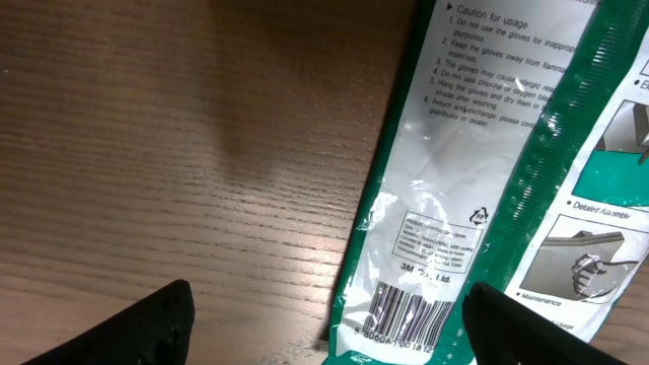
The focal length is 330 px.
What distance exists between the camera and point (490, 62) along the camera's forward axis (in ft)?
0.386

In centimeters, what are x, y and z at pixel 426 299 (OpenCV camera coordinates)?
(4.5, 5.3, 14.9)

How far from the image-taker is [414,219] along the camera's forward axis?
0.138 meters

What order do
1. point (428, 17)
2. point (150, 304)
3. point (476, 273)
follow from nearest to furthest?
point (150, 304) → point (428, 17) → point (476, 273)

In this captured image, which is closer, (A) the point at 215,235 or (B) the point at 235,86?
(B) the point at 235,86

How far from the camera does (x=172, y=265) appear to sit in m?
0.156

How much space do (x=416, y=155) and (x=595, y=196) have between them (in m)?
0.074

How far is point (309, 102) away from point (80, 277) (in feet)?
0.453

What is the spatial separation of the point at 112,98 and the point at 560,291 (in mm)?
208

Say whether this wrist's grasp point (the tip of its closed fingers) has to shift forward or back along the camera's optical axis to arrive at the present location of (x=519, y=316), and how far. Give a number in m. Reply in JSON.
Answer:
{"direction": "back", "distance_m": 0.025}

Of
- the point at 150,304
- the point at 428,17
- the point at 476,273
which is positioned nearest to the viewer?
the point at 150,304

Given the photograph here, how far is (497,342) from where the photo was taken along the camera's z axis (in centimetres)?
7.7

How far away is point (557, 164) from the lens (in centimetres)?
12.7

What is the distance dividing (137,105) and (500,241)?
16.0 centimetres

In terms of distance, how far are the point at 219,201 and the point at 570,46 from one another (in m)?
0.148

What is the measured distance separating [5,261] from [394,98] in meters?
0.192

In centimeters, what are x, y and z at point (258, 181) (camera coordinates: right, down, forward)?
(-3.0, 0.0, 14.3)

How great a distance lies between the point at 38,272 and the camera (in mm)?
155

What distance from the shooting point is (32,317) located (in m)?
0.164

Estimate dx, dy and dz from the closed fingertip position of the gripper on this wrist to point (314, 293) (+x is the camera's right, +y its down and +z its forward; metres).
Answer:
(-0.005, 0.021, 0.069)

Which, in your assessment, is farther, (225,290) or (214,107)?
(225,290)

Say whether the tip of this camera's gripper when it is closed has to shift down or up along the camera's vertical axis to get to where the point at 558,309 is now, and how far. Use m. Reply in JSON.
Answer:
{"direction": "down", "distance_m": 0.025}

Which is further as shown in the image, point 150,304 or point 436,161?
point 436,161

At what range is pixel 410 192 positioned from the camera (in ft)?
0.444

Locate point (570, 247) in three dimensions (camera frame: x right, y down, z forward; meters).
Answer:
(0.103, 0.028, 0.138)

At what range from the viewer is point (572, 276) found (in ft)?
0.471

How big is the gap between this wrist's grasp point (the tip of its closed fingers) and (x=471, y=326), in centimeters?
4.2
